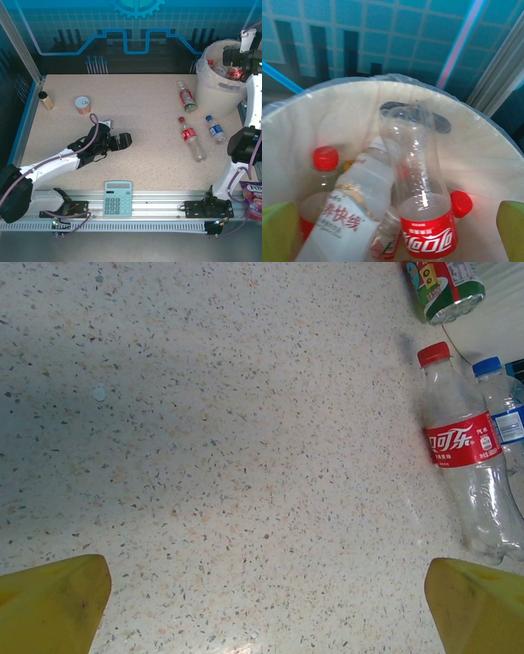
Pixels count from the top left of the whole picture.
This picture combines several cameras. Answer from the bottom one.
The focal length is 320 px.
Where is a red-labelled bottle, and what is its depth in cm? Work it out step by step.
Pixel: (465, 454)
Endpoints: (431, 346), (504, 556)
Size in the image = √((504 − 431)² + (556 − 346)²) = 222 px
Actual size ≈ 23.3 cm
Depth = focal length × actual size ÷ size in the image = 320 × 23.3 ÷ 222 = 33.6 cm
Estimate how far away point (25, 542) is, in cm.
14.7
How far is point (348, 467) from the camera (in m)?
0.279
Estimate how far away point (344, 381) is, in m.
0.297
